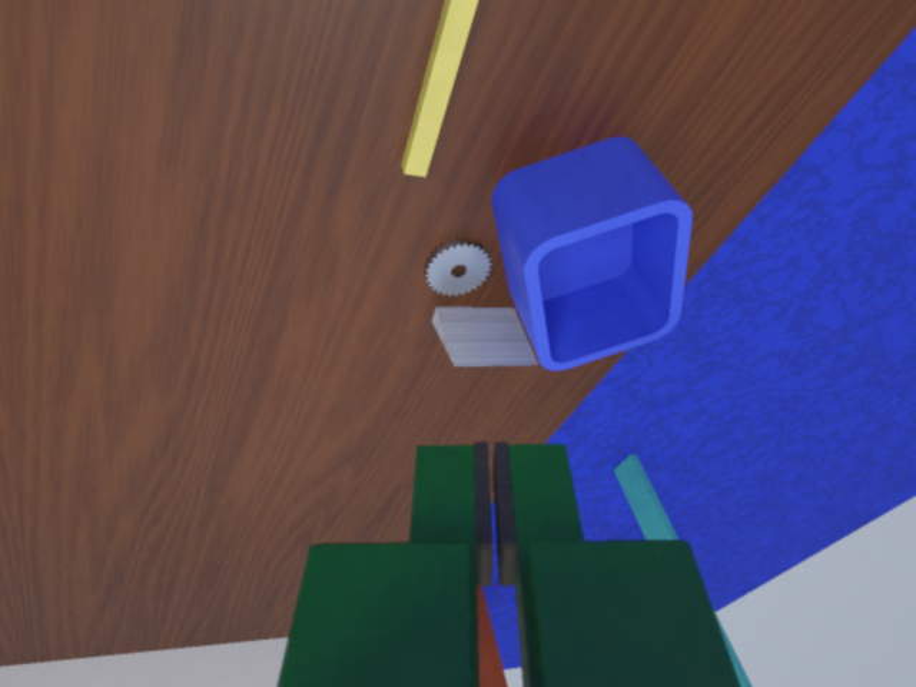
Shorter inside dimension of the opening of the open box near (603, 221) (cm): 9 cm
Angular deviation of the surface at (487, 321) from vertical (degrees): 0°
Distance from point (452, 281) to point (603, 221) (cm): 13 cm
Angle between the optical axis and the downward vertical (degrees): 50°
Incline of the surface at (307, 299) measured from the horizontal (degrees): 0°
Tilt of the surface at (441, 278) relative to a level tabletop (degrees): 0°
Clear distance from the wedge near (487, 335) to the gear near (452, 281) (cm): 2 cm
